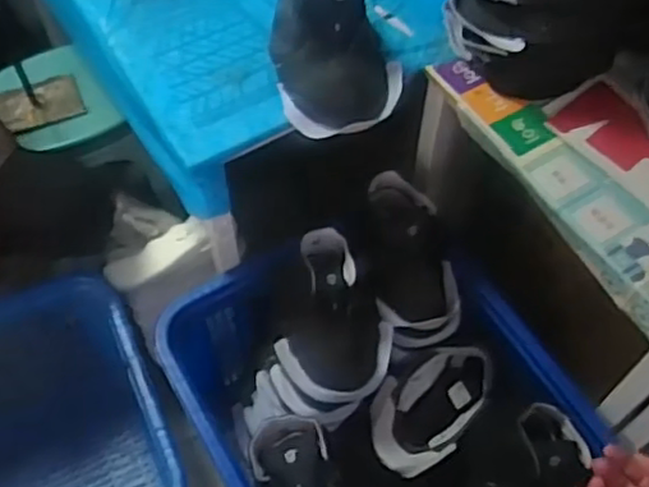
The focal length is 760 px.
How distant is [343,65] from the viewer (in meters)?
1.120

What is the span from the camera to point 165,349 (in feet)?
4.427

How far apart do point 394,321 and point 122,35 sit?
67.6cm

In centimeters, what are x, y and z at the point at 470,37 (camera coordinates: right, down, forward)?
(22.8, -32.0, 116.3)

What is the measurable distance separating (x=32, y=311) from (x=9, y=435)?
28.9 centimetres

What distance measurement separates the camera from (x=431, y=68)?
3.895ft

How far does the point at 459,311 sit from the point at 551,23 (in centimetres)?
58.7

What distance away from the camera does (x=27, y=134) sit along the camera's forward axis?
155.2cm

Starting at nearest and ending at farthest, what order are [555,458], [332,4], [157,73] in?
[332,4], [157,73], [555,458]

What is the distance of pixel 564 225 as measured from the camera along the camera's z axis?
110.1 cm

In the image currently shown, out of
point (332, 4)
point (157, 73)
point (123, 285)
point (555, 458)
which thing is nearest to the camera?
point (332, 4)

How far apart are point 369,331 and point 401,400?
0.205m

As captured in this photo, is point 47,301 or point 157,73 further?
point 47,301

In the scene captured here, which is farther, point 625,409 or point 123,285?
point 123,285

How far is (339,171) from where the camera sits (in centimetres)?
133.3

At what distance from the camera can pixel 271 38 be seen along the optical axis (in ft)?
3.927

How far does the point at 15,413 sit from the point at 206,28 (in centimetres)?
91.4

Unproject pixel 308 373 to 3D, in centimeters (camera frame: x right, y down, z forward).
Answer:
(-2.8, 23.0, 134.7)

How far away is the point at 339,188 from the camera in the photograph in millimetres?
1337

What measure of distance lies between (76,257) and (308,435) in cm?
61.9

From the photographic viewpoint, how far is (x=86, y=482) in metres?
1.624

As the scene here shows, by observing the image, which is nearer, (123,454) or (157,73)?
(157,73)

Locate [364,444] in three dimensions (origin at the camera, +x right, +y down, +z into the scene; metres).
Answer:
(0.075, 0.370, 1.407)
